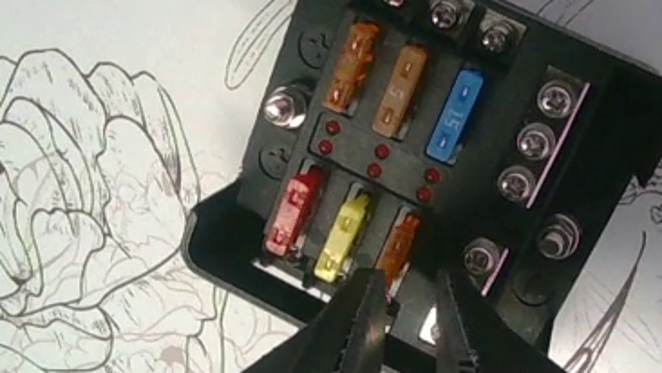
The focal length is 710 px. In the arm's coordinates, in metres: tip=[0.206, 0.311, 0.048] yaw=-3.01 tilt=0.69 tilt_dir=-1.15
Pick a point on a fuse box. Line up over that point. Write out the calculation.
Fuse box: pixel (440, 131)
Spot straight below the gripper: (408, 267)
Error right in the picture ≈ 0.008 m
Error up in the picture ≈ 0.031 m
Picture right, in the arm's axes = (cos(yaw), sin(yaw)) = (cos(-3.01), sin(-3.01)) = (-0.991, -0.131)
Picture up, in the arm's axes = (-sin(yaw), cos(yaw)) = (0.131, -0.991)
Move = error right · picture right + error up · picture up = 0.008 · (-0.991, -0.131) + 0.031 · (0.131, -0.991) = (-0.004, -0.032) m
New position = tip + move = (0.206, 0.311) + (-0.004, -0.032) = (0.202, 0.279) m
Length of the move = √((-0.004)² + (-0.032)²) = 0.032 m
Lined up before moving (within 0.02 m)? 0.032 ≥ 0.02, so no
